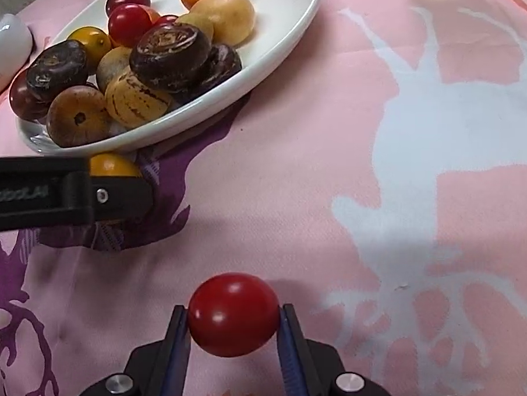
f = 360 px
* **the red tomato at column 234, row 314_width:** 3.0 centimetres
